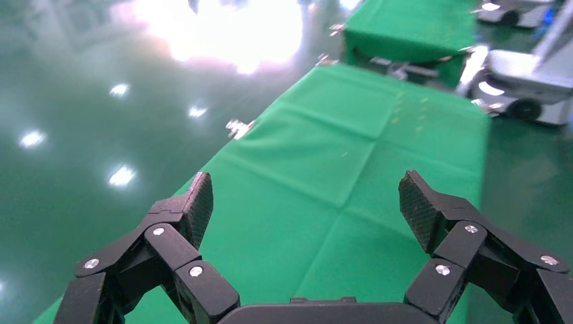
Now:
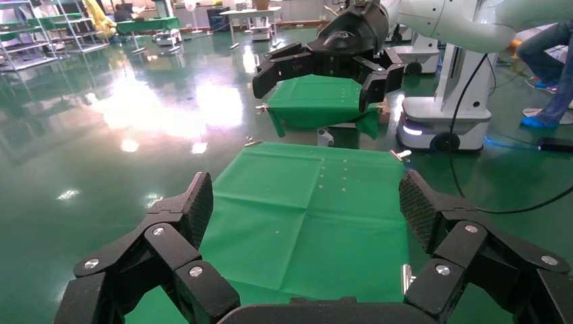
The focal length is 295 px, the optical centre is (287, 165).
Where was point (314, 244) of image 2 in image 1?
[381, 174]
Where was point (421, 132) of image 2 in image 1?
[500, 93]
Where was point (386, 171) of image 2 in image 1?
[467, 121]
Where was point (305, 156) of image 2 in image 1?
[381, 87]
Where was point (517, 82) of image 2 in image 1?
out of view
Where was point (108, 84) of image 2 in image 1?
out of view
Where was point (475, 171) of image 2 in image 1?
[545, 149]
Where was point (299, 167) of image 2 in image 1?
[374, 96]
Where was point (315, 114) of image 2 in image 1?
[394, 46]
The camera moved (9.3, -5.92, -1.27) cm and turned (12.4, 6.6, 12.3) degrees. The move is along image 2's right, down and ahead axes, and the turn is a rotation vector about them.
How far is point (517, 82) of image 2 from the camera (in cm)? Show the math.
In image 1: out of view, so can't triangulate
Depth ≈ 351.8 cm
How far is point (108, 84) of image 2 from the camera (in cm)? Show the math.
In image 1: out of view, so can't triangulate
Depth ≈ 396.7 cm
